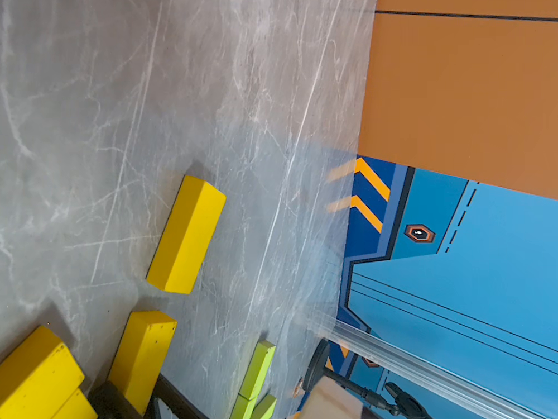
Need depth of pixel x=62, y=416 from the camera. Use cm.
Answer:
The depth is 14.1 cm.
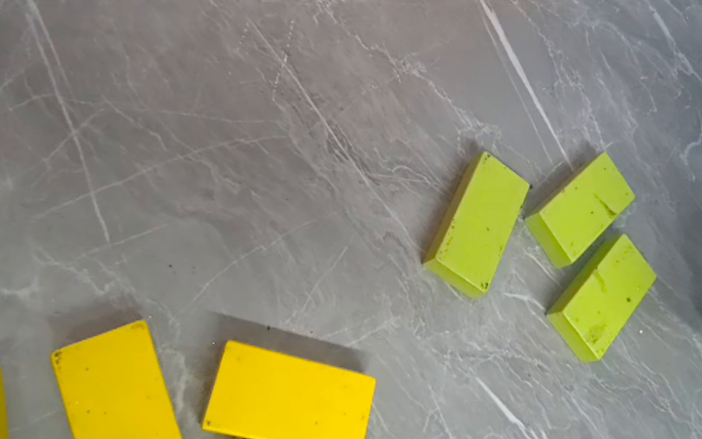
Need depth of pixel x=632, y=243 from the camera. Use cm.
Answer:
The depth is 29.0 cm.
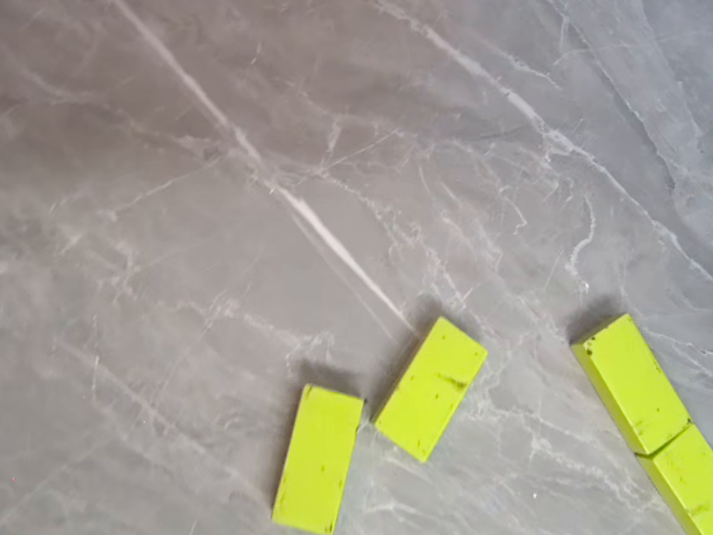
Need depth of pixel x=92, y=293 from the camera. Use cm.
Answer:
The depth is 27.2 cm.
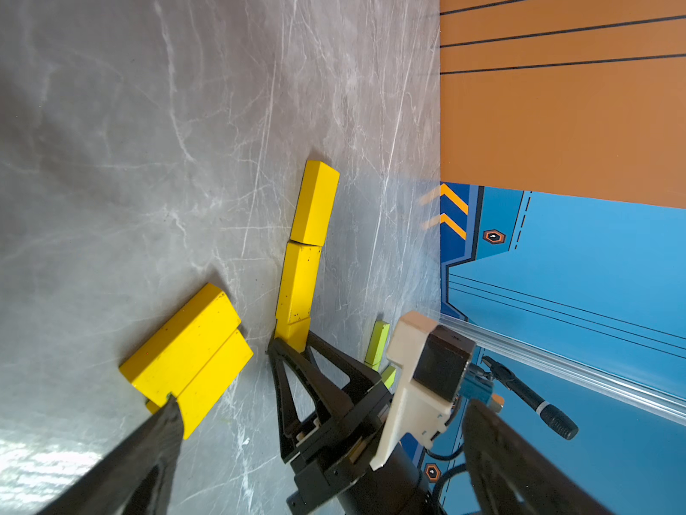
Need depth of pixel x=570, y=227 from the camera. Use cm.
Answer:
The depth is 55.7 cm.
